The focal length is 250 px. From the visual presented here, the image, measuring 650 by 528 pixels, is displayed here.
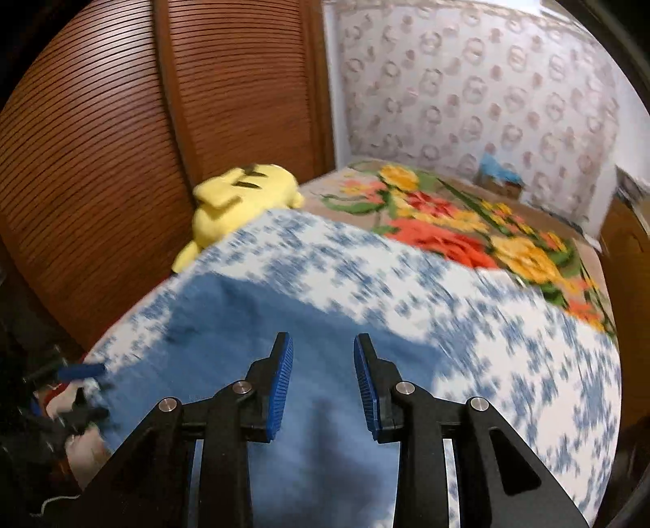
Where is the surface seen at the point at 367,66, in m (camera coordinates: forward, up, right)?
(1.427, 1.626, 0.346)

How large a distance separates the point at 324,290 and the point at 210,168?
696 millimetres

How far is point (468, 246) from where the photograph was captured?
748 mm

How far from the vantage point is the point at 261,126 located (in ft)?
2.758

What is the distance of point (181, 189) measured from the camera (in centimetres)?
71.7

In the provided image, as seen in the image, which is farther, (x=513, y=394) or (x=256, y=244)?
(x=256, y=244)

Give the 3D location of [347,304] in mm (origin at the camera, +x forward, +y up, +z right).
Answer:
(289, -30, 28)

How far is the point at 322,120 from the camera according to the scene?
3.582ft

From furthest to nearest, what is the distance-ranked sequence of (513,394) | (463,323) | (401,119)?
(401,119), (463,323), (513,394)

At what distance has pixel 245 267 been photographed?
0.351 meters

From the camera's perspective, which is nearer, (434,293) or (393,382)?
(393,382)

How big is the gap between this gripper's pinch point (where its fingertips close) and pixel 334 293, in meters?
0.175

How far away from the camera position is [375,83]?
1.506m

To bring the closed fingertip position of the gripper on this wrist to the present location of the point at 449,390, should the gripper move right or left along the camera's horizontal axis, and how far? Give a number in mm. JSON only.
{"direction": "right", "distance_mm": 118}

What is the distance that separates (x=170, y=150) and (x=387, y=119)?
168.5cm

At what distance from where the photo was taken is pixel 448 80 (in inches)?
47.14

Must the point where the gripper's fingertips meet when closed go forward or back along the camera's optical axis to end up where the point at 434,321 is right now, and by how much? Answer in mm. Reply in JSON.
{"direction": "forward", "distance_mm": 127}

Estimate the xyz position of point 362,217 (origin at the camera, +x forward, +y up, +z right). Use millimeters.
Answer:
(859, 208, 137)

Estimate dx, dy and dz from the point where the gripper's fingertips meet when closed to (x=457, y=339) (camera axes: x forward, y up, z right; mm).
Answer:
(108, -30, 142)

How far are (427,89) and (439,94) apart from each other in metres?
0.098

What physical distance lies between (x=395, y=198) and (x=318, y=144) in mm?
502

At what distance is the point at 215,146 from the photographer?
2.366 ft

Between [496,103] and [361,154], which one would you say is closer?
[496,103]

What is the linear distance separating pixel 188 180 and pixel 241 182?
0.689ft

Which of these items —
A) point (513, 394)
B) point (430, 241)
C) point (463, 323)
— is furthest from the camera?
point (430, 241)

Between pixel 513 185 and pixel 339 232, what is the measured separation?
1595 mm

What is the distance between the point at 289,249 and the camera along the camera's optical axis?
1.226 feet
